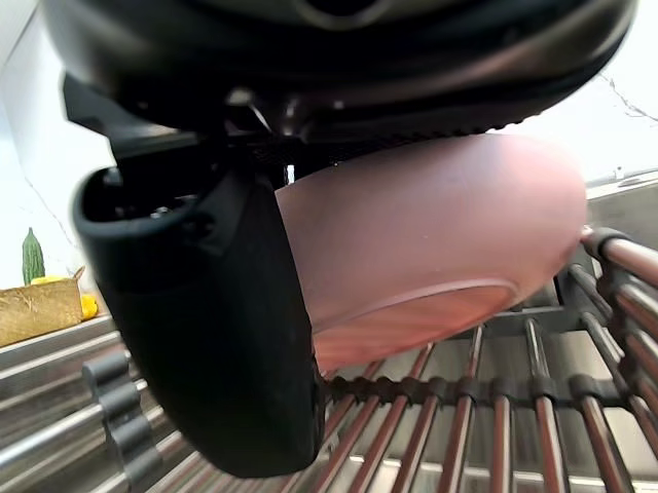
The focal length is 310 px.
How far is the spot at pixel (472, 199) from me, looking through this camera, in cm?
Approx. 9.6 cm

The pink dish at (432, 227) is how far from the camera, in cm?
Approx. 9.7 cm

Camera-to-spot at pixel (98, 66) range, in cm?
Approx. 5.1 cm

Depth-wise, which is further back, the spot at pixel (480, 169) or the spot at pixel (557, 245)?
The spot at pixel (557, 245)

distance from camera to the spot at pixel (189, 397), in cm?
Approx. 6.3 cm

